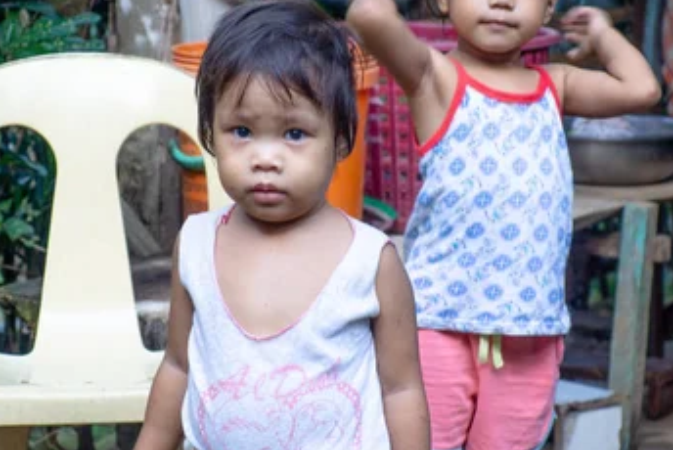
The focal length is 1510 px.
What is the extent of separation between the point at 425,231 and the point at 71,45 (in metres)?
1.30

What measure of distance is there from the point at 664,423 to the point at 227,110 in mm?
2983

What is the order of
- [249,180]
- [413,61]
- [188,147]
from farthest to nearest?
[188,147] > [413,61] > [249,180]

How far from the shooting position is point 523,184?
2.65 meters

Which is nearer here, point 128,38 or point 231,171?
point 231,171

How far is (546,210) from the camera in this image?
2.68 metres

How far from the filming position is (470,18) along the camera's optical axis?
2.58 m

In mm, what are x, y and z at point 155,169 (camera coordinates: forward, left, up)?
(3846, 461, 142)

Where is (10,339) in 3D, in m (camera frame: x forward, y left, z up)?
(3.93, 0.84, -0.30)

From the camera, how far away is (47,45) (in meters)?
3.55

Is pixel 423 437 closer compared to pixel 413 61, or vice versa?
pixel 423 437

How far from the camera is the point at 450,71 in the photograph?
8.63ft

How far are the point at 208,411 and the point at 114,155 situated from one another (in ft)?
3.58

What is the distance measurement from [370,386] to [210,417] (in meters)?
0.22

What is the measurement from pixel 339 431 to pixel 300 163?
37cm

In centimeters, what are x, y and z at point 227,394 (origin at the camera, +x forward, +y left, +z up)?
(204, 15, -23)

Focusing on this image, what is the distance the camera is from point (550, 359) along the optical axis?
2.74m

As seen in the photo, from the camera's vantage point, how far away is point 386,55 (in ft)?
8.37

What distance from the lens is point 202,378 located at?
2.08 m

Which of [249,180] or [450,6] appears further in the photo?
[450,6]

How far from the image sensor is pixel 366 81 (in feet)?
10.3

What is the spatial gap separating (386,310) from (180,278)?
0.30 m

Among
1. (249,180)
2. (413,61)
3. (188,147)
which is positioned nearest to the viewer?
(249,180)
